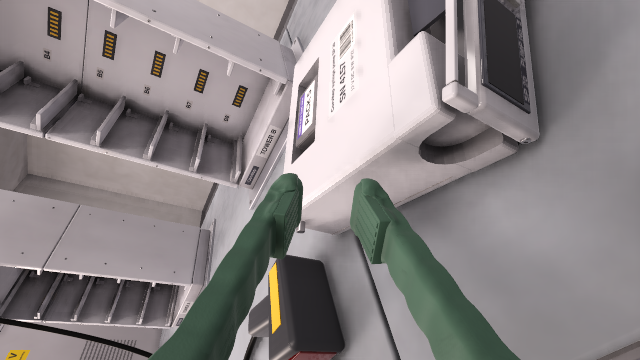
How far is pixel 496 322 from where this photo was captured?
154mm

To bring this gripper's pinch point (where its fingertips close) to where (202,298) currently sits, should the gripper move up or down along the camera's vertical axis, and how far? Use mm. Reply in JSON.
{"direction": "down", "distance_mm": 22}

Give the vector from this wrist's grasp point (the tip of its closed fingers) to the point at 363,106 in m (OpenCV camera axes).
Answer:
(0.024, -0.061, 0.020)

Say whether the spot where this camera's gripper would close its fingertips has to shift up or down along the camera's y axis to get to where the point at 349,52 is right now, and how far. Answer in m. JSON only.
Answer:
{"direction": "up", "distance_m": 0.113}

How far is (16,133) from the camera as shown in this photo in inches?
188.82

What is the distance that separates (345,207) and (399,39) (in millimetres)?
125

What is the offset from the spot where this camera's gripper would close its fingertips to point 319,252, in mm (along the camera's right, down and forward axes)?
(-5, 67, 155)

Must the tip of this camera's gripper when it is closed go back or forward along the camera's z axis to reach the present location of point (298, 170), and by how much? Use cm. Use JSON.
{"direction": "forward", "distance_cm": 9.1}

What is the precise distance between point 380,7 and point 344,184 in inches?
5.01

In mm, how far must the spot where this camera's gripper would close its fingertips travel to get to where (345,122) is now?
66

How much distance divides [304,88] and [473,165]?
21.5 centimetres

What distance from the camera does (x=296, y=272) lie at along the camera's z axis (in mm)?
284

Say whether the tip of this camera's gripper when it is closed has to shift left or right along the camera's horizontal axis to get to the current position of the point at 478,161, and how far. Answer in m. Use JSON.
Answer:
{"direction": "right", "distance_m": 0.088}

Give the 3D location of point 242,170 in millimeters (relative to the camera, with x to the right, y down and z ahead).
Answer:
(-158, -19, 617)

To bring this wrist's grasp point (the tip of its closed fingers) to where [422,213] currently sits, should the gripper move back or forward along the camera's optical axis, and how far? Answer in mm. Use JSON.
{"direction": "forward", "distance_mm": 41}

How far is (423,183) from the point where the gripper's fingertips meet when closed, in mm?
70

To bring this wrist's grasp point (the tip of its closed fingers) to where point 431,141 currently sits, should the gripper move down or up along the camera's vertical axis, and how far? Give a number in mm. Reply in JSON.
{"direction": "up", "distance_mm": 36}

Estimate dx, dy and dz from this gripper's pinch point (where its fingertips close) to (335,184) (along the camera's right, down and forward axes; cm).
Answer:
(0.7, -1.0, 3.2)

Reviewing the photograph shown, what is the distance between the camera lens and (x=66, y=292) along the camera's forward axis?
33.65 inches

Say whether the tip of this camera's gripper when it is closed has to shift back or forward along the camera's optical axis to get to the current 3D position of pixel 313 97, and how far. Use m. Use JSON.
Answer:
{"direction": "forward", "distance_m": 0.109}
